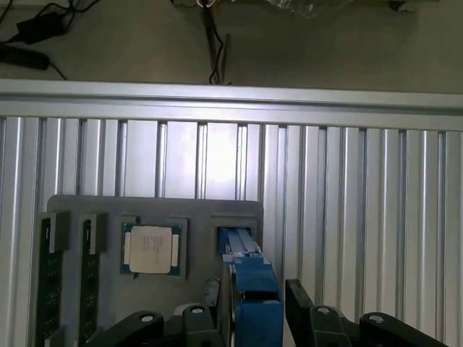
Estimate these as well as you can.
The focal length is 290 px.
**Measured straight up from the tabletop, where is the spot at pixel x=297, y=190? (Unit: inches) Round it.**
0 inches

